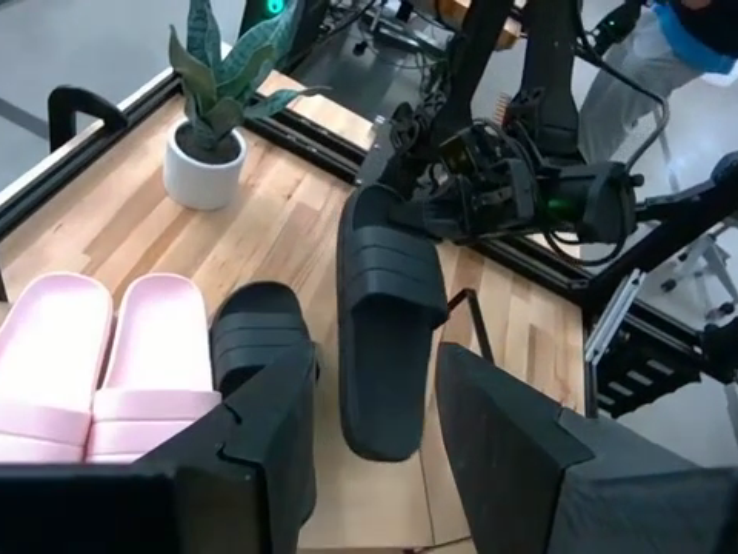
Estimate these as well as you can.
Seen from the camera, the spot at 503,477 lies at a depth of 7.3 cm.
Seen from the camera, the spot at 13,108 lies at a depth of 169.3 cm.
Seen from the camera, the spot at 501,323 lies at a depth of 74.1 cm.
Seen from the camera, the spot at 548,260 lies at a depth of 85.3 cm.
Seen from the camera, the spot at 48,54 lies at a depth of 192.9 cm.
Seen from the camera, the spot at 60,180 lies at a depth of 55.9 cm.
